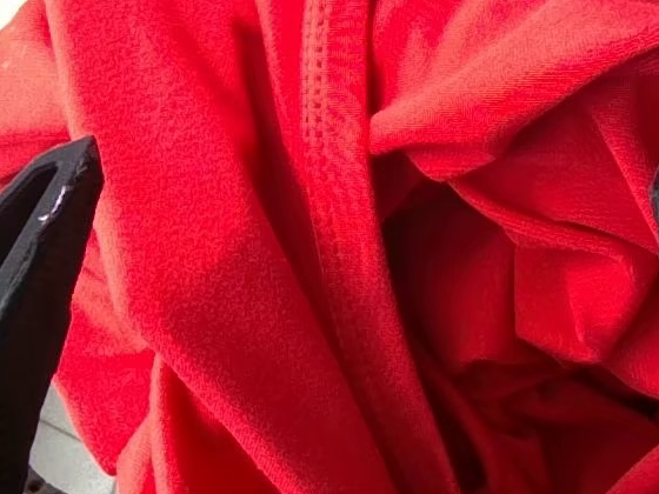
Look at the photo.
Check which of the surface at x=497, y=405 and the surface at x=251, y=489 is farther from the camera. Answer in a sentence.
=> The surface at x=497, y=405 is deeper.
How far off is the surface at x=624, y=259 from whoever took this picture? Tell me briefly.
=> 14.2 centimeters, roughly.
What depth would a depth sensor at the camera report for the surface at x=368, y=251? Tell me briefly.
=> 14.3 centimeters, roughly.
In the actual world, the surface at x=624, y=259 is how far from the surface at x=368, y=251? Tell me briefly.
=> Approximately 4.7 centimeters.
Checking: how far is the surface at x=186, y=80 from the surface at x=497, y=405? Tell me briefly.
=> Just about 9.8 centimeters.
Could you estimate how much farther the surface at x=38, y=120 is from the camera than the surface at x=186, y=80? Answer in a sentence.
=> The gap is 3.3 centimeters.
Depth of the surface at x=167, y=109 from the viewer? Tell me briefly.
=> Looks like 14.4 centimeters.
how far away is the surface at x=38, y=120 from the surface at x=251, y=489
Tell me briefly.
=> Somewhere around 9.8 centimeters.
